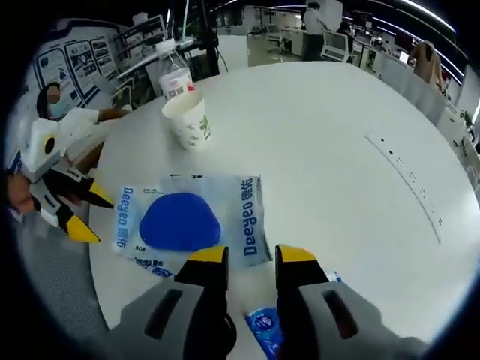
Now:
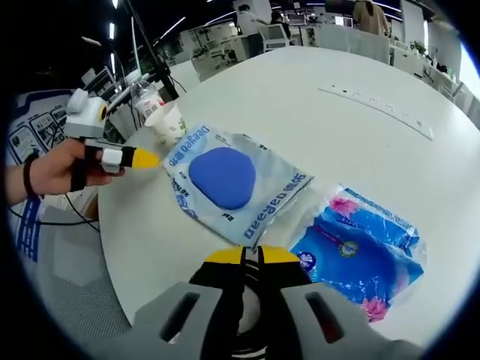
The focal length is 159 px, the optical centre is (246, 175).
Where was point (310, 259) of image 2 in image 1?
[270, 322]
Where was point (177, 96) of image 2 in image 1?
[217, 72]
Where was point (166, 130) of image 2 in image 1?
[182, 126]
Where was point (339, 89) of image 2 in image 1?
[385, 146]
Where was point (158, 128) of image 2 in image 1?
[174, 122]
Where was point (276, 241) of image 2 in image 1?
[248, 296]
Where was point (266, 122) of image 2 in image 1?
[295, 157]
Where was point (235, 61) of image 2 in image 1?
[290, 52]
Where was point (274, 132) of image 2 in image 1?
[298, 175]
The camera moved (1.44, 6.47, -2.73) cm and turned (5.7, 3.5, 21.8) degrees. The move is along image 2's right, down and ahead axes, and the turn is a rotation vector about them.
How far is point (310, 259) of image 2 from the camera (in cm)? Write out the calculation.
In image 1: (270, 322)
Lens distortion: too large to triangulate
Estimated depth ≈ 12.5 cm
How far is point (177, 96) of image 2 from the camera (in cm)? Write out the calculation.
In image 1: (217, 72)
Lens distortion: too large to triangulate
Estimated depth ≈ 61.9 cm
